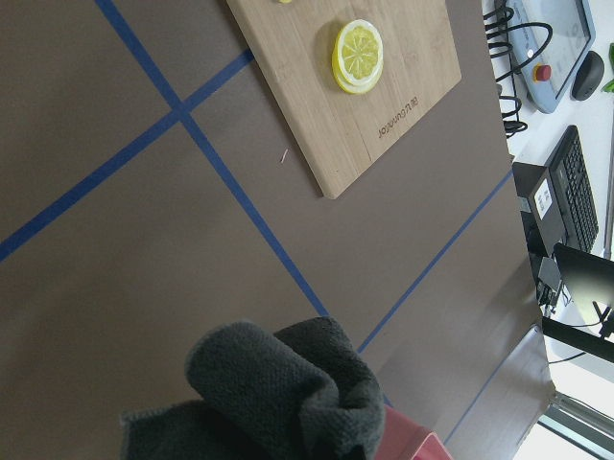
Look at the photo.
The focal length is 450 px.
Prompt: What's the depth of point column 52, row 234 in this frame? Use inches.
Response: 12.8 inches

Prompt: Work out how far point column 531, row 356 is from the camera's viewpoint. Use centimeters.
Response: 100.9 centimeters

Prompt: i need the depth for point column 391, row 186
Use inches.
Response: 21.5 inches

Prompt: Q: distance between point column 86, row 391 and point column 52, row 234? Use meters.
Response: 0.142 meters

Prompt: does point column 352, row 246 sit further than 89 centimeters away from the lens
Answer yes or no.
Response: no

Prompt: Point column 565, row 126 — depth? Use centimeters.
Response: 102.4 centimeters

